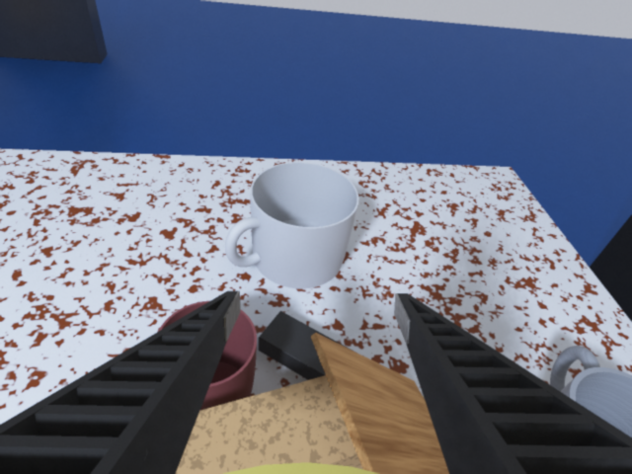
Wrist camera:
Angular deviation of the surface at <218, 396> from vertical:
1°
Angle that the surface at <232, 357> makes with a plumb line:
6°
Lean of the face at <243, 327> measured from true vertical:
1°
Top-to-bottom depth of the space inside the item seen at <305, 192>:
7.2 centimetres
